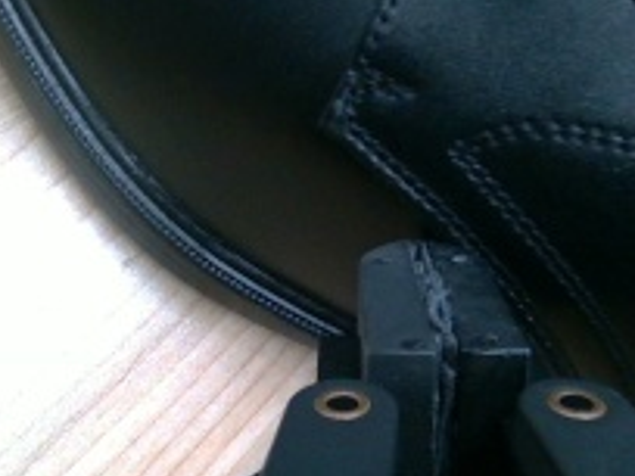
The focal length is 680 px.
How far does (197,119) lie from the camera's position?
0.395ft

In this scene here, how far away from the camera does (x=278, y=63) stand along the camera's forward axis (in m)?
0.108

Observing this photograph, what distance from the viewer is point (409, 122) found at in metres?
0.100

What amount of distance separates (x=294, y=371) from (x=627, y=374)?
7.4 centimetres

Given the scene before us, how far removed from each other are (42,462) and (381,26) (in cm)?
9.7

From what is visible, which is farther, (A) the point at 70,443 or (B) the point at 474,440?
(A) the point at 70,443

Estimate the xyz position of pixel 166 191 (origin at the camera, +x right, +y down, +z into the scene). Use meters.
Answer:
(-0.029, -0.009, 0.133)

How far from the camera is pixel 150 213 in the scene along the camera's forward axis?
0.135 meters

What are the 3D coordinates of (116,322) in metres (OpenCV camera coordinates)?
(-0.040, 0.017, 0.138)

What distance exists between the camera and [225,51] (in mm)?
112

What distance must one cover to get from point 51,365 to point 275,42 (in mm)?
74

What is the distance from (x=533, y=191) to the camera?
9.4cm

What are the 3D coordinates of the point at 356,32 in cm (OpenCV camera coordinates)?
(0.6, -3.0, 10.2)

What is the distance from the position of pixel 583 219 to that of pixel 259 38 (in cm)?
5.6

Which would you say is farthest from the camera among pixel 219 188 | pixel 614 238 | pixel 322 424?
pixel 219 188

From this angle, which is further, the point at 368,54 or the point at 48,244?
the point at 48,244

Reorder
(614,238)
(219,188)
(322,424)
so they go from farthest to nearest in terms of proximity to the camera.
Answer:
(219,188) → (614,238) → (322,424)

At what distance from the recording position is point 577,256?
0.308 feet

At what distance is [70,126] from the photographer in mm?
134

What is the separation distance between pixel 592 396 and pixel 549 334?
0.66 inches

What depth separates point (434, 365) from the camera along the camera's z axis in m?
0.076

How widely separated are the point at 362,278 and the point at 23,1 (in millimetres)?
90

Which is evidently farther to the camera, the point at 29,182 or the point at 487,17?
the point at 29,182
